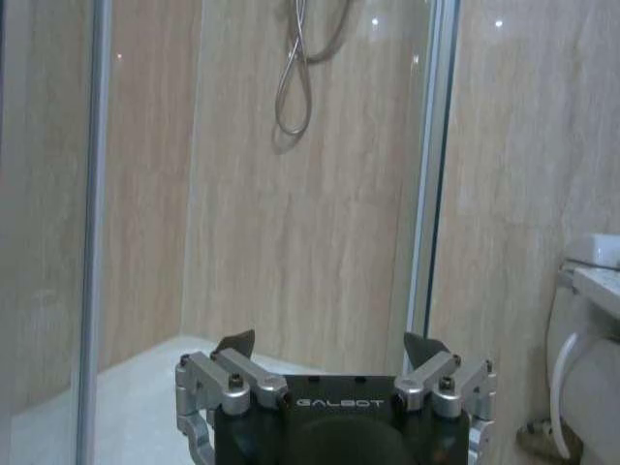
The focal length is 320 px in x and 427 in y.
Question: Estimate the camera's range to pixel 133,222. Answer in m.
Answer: 0.902 meters.

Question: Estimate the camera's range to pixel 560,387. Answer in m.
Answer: 0.711 meters.

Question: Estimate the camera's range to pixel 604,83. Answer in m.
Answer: 0.870 meters.

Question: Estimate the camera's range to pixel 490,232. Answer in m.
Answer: 0.921 meters.

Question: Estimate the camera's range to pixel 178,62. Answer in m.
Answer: 1.037 meters.

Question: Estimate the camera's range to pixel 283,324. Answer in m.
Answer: 1.027 meters.

